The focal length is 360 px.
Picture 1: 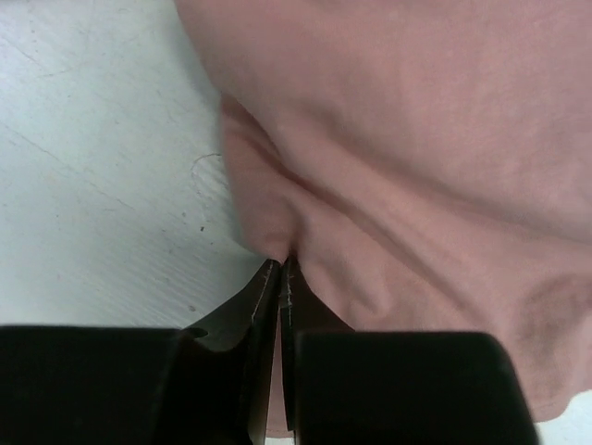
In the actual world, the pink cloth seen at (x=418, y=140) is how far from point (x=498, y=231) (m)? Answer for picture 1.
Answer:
0.052
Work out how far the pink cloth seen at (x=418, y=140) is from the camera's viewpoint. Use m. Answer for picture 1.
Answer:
0.126
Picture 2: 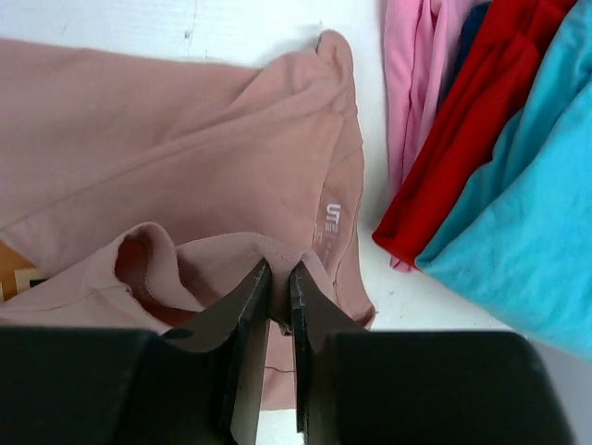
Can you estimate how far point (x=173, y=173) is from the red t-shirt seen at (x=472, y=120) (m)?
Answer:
0.194
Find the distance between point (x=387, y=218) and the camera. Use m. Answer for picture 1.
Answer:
0.137
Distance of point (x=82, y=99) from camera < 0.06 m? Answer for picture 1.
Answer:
no
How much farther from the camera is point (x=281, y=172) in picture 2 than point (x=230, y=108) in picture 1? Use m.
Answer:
0.121
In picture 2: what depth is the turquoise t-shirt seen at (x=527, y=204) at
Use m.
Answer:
0.209
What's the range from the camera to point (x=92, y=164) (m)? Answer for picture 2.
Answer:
0.219
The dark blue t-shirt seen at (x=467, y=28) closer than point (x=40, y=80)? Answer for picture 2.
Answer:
no
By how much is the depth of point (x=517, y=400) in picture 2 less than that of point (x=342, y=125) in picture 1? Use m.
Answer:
0.096
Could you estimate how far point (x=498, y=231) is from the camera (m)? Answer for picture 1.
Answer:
0.143
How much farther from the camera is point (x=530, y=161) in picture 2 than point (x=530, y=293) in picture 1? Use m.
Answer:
0.055
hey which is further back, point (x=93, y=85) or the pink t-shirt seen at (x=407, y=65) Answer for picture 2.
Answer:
pink t-shirt seen at (x=407, y=65)
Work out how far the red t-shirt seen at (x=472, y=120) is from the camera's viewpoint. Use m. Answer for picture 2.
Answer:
0.231
